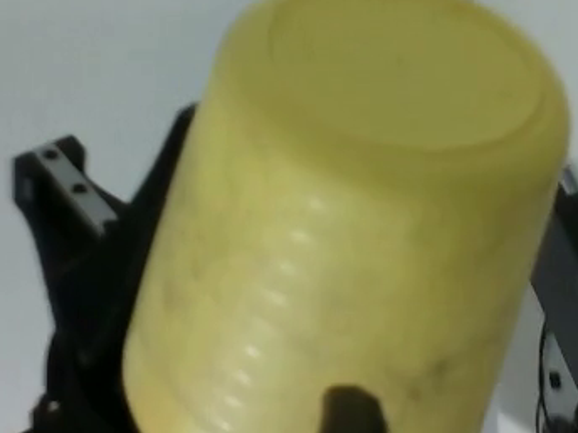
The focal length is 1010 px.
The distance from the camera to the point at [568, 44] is 874 millimetres.
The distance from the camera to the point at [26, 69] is 991 millimetres.
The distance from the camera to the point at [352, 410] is 108 millimetres.
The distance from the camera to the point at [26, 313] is 995 millimetres.
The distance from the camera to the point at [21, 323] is 994 millimetres.
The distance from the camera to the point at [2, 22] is 985 millimetres.
